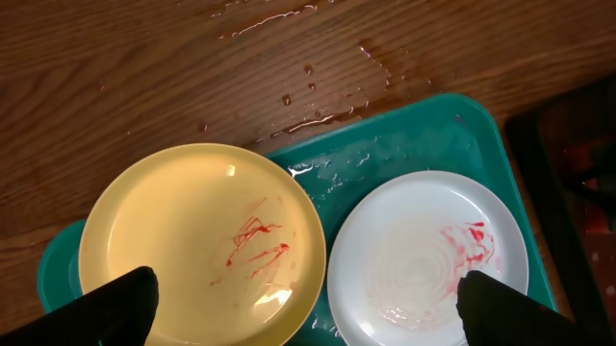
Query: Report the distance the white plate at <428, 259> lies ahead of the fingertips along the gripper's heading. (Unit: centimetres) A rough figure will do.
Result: 16 centimetres
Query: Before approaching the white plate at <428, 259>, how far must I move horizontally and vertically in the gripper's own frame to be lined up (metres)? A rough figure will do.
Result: 0.11 metres right, 0.13 metres down
